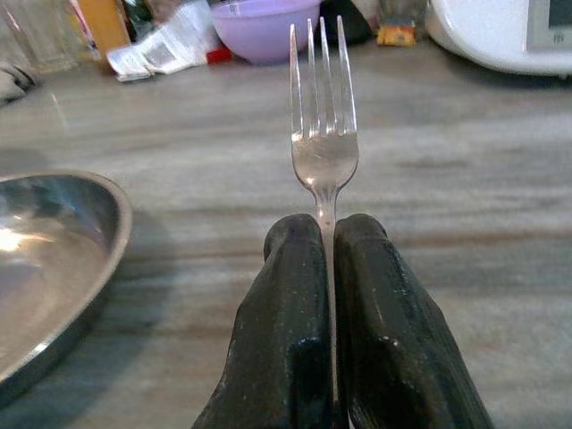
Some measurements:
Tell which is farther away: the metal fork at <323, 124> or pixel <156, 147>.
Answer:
Pixel <156, 147>.
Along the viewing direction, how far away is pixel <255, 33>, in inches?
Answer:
About 16 in.
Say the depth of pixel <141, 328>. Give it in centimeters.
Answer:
About 14 cm.
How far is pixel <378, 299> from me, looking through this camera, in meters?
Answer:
About 0.06 m.
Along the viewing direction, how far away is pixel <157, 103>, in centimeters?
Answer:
About 39 cm.
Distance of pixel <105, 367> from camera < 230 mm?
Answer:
Yep.
